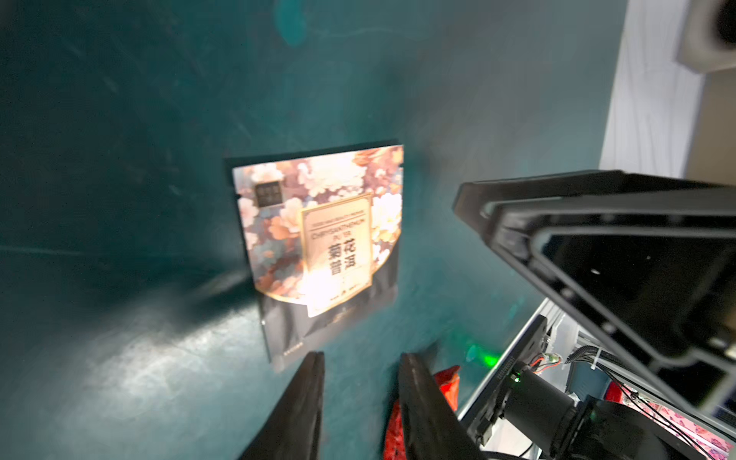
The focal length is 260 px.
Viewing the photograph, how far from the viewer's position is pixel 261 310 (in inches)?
4.34

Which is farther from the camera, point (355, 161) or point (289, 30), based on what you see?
point (355, 161)

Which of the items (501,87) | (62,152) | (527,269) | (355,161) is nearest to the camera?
(62,152)

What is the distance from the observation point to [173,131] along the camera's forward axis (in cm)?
7.9

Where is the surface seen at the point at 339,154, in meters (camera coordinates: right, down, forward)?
(-0.010, -0.028, 0.113)

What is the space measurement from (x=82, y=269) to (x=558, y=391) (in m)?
0.414

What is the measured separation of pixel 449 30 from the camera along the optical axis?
0.434 ft

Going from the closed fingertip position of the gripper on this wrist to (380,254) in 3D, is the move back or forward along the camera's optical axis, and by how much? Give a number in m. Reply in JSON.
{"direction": "forward", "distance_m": 0.048}

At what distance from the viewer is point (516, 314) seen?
0.301m

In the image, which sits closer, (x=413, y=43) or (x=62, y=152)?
(x=62, y=152)

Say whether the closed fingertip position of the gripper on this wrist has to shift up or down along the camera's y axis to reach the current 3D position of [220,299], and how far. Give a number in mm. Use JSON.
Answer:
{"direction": "up", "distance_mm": 23}

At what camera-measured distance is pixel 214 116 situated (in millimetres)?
84

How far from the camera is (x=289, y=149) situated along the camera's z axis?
0.100 meters

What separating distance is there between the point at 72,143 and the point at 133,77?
2.2 cm

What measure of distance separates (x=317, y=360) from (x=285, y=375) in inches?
2.04

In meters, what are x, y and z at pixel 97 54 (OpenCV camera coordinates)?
(-0.068, -0.040, 0.066)

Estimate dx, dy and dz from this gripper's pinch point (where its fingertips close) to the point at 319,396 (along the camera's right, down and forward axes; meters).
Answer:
(-0.014, 0.001, -0.014)

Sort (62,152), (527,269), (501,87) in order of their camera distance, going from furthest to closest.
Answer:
(501,87) > (527,269) > (62,152)

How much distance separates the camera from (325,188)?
113 mm

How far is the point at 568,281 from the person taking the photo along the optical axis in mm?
85

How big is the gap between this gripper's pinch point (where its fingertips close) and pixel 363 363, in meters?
0.072

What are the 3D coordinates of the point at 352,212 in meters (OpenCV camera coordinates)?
(-0.005, -0.004, 0.125)

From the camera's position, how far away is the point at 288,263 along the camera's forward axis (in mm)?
112

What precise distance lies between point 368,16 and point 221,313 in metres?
0.126

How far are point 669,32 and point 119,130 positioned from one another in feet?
1.608

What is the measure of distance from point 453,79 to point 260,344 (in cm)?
16.0

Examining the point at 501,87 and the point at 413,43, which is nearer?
the point at 413,43
